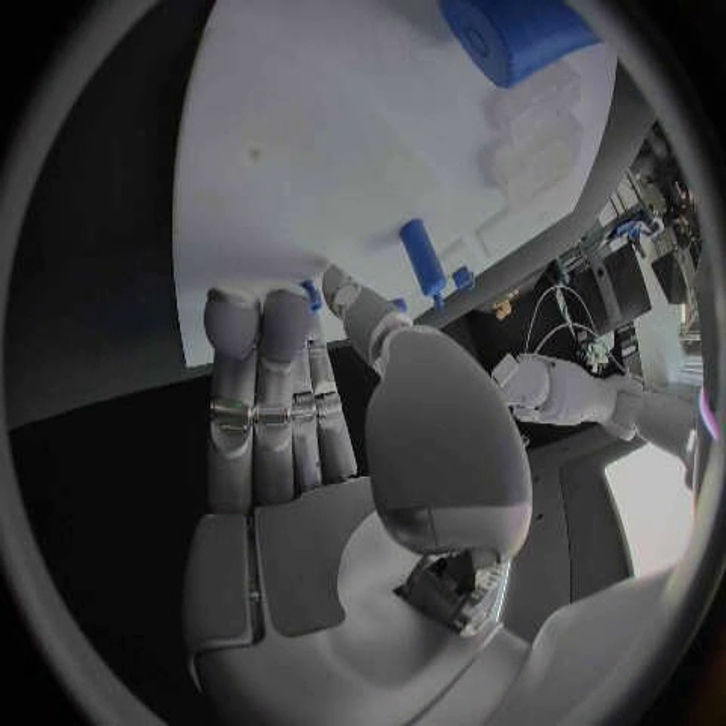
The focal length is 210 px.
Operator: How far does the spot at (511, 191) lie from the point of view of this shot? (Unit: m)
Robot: It's about 0.118 m away.
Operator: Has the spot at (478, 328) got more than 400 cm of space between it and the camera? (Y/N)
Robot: N
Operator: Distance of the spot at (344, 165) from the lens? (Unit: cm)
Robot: The spot at (344, 165) sits about 6.7 cm away.
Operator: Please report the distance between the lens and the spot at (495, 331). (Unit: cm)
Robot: Maybe 233.9 cm.
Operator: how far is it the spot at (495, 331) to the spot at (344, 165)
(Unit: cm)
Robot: I get 293.6 cm.
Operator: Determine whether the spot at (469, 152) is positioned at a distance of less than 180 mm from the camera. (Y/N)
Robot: Y
